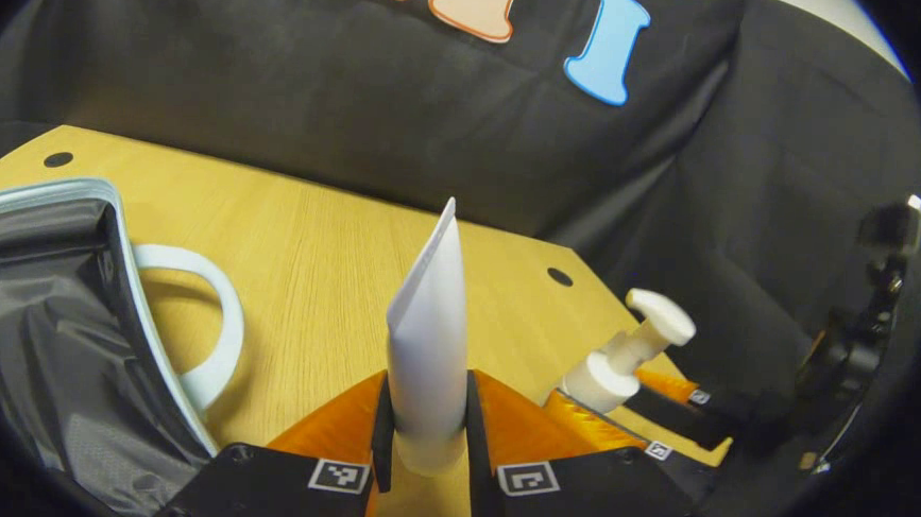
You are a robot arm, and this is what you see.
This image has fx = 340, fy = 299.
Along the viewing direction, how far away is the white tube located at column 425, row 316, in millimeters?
93 mm.
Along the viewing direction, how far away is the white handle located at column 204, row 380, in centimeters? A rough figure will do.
15 cm.
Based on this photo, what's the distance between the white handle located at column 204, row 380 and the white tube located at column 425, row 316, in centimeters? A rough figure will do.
16 cm.
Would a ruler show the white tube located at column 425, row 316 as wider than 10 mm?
Yes.
